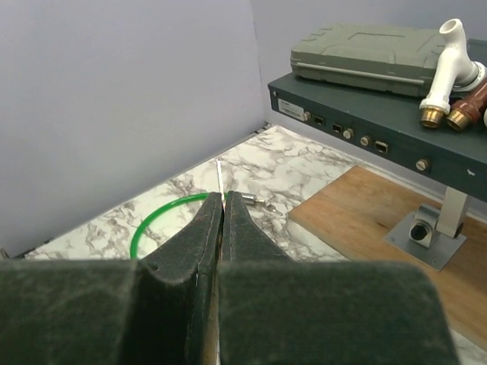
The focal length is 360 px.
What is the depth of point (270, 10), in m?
0.872
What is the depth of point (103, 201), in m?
0.847
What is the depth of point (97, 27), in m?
0.701
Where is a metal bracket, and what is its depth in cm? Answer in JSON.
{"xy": [428, 235], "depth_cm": 57.2}
